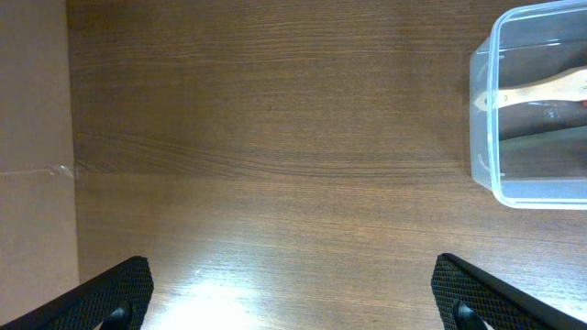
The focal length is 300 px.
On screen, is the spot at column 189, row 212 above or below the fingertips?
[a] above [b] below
[a]

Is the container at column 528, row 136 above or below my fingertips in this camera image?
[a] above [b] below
[a]

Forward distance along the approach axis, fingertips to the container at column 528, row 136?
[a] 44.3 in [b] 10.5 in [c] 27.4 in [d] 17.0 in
[b]

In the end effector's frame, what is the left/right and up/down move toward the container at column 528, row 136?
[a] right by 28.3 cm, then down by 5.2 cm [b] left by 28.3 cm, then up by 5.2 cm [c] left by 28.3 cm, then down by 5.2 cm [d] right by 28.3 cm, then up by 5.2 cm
[a]

